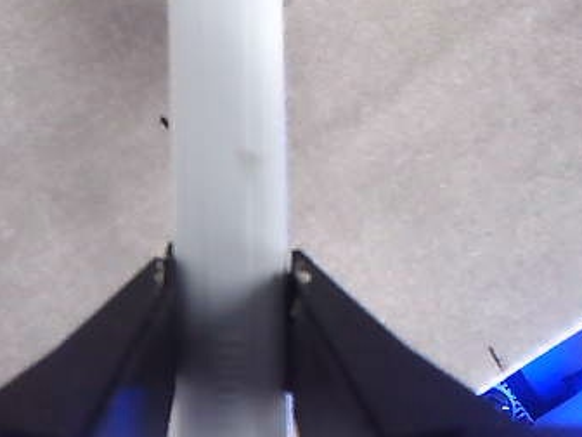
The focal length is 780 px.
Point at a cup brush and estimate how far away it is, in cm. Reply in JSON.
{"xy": [224, 47], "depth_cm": 11.4}
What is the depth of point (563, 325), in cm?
30.5
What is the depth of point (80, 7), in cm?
33.6
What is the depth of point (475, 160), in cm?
31.9
